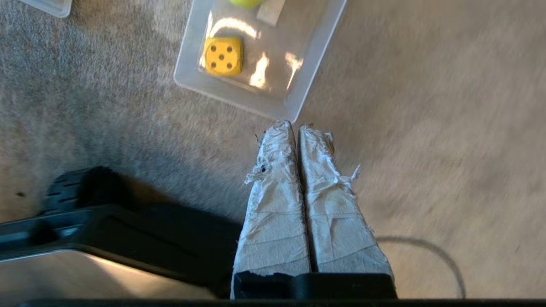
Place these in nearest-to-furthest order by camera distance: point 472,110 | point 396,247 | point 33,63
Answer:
point 33,63 → point 472,110 → point 396,247

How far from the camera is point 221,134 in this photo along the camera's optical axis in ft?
1.646

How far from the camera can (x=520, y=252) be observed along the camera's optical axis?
63.4cm

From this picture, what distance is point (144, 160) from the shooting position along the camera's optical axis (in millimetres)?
519

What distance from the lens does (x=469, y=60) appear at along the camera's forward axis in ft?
1.511

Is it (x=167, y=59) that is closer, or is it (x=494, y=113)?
(x=167, y=59)

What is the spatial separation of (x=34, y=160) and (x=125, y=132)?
18.5cm

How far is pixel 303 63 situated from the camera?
45.5 cm

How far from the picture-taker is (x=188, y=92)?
472mm

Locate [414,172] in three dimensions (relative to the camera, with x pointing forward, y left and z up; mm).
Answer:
(542, -262, -35)

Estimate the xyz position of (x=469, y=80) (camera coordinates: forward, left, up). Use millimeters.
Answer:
(474, -321, 119)

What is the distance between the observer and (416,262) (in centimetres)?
63.7

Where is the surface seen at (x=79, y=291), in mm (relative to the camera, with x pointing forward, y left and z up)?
(309, 209, -149)

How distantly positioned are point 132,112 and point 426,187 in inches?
21.72

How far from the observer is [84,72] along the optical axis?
0.455 meters

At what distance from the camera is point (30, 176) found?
1.736 feet

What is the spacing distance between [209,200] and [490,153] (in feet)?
1.734

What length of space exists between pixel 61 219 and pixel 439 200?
624 millimetres

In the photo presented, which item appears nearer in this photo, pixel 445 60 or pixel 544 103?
pixel 445 60

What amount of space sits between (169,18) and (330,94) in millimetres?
273

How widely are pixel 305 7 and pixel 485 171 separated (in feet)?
1.473

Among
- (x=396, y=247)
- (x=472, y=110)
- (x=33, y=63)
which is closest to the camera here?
(x=33, y=63)
